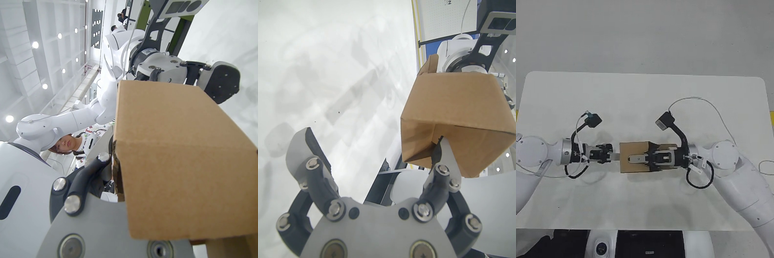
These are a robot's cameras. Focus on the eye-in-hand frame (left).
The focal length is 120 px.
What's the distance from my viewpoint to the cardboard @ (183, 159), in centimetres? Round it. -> 6 centimetres
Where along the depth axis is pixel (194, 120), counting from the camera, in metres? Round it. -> 0.08 metres
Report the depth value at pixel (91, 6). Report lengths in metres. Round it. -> 4.91 metres
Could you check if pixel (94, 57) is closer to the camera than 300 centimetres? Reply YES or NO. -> NO
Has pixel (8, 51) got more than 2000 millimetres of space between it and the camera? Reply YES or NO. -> YES
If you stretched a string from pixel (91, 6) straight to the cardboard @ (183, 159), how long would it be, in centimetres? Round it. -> 797 centimetres
